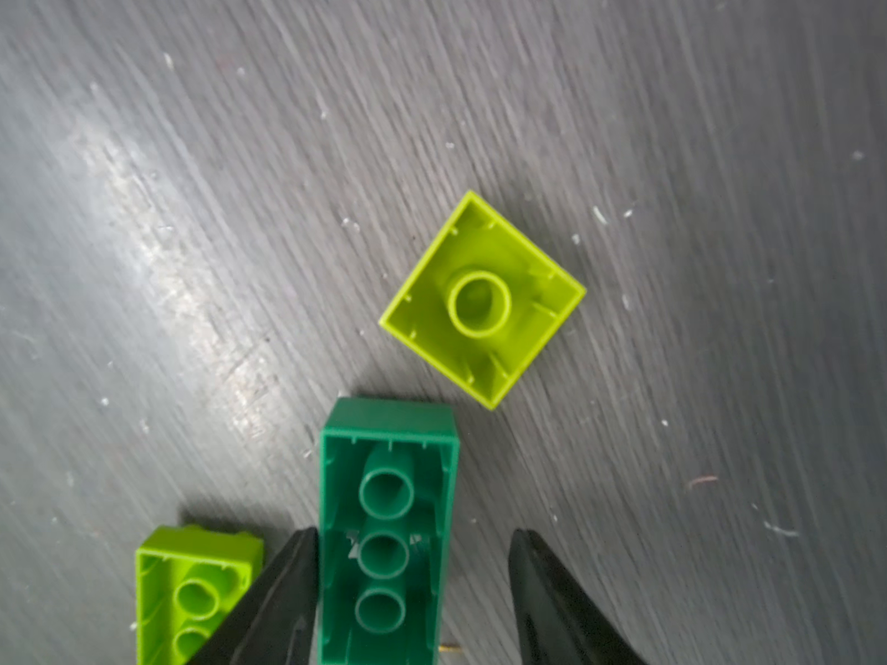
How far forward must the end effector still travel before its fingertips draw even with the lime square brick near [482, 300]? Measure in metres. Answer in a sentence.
To be level with the lime square brick near [482, 300], the gripper must still advance 0.019 metres.
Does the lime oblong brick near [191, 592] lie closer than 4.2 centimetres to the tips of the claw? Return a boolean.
false
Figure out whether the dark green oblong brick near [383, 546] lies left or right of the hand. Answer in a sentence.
For alignment with the dark green oblong brick near [383, 546], the direction of travel is left.
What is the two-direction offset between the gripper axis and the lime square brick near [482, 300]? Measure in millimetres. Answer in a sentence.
To center the lime square brick near [482, 300] on the tool axis, the gripper moves 13 millimetres to the right and 55 millimetres up.
